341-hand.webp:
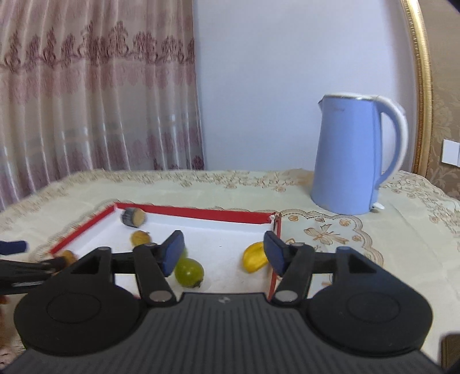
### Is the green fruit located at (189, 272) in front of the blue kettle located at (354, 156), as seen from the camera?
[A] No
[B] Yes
[B] Yes

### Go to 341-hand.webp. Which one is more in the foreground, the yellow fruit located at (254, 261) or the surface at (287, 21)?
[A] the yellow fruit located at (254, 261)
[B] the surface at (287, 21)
[A] the yellow fruit located at (254, 261)

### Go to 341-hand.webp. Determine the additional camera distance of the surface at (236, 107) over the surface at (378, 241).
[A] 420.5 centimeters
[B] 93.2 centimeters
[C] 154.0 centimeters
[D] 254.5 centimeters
[B] 93.2 centimeters

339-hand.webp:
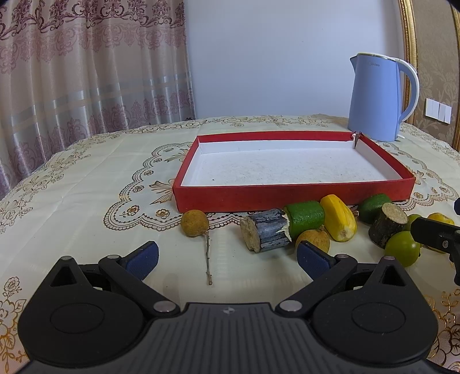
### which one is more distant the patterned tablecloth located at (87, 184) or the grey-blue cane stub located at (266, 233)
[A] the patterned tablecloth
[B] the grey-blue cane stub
[A] the patterned tablecloth

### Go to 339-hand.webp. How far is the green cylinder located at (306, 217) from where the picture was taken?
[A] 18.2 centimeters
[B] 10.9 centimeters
[A] 18.2 centimeters

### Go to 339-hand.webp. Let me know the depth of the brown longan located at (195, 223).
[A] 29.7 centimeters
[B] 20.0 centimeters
[B] 20.0 centimeters

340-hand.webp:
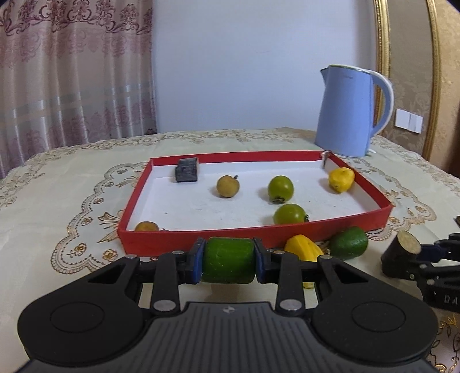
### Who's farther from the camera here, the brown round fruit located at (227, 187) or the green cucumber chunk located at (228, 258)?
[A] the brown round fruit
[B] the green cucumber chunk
[A] the brown round fruit

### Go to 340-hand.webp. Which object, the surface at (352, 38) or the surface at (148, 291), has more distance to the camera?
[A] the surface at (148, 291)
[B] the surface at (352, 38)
[B] the surface at (352, 38)

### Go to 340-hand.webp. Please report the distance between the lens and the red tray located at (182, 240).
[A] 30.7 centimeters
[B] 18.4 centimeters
[B] 18.4 centimeters

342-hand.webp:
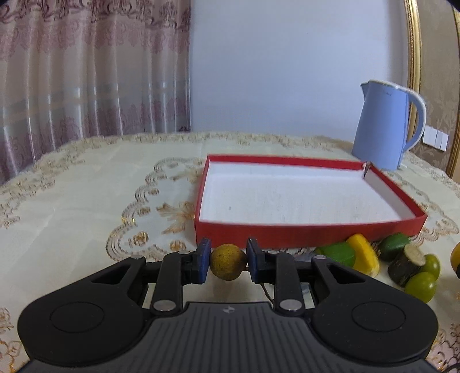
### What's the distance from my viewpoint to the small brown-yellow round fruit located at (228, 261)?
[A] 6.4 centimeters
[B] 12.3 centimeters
[B] 12.3 centimeters

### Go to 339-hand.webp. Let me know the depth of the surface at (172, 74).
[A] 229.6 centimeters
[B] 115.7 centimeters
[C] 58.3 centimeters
[B] 115.7 centimeters

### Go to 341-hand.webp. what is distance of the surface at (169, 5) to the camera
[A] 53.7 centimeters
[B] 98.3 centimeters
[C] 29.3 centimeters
[B] 98.3 centimeters

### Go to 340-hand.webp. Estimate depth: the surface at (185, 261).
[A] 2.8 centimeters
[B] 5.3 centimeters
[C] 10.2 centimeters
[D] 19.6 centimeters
[C] 10.2 centimeters

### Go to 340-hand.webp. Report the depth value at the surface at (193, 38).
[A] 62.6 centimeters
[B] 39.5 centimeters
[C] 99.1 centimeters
[C] 99.1 centimeters

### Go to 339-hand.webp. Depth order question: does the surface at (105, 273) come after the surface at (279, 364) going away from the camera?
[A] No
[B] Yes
[B] Yes

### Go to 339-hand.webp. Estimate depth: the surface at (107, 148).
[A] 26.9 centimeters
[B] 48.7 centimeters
[B] 48.7 centimeters

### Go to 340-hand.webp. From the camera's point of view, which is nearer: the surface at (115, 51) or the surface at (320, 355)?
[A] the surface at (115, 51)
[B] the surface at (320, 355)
[B] the surface at (320, 355)

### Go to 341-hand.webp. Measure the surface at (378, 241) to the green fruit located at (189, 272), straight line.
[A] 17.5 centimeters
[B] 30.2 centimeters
[B] 30.2 centimeters

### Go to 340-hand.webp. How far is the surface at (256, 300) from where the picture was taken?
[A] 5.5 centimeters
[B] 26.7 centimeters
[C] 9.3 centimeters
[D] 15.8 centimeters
[D] 15.8 centimeters

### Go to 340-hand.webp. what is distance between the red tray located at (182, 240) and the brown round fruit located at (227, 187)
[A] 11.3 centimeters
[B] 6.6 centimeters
[A] 11.3 centimeters

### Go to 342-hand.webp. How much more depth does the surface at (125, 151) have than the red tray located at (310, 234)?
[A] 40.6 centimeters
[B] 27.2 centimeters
[B] 27.2 centimeters

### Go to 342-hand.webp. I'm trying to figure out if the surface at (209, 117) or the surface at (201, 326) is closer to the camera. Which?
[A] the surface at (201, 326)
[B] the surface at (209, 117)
[A] the surface at (201, 326)

